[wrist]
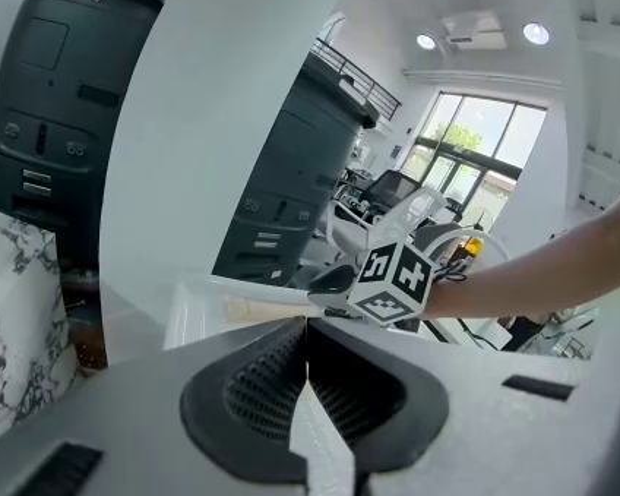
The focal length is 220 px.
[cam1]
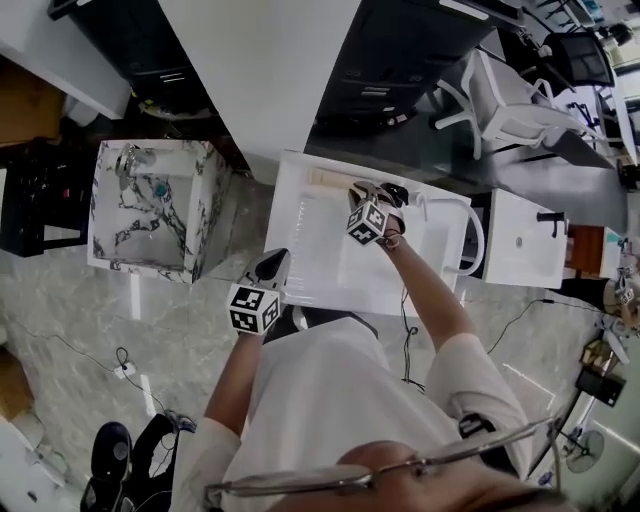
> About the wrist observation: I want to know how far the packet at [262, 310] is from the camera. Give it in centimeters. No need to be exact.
43
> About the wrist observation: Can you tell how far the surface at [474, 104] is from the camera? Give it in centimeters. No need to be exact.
430
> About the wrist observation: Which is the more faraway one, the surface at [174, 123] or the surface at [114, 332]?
surface at [114, 332]
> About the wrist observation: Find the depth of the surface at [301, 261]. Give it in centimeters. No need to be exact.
155
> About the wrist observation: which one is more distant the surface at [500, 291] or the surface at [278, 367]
surface at [500, 291]
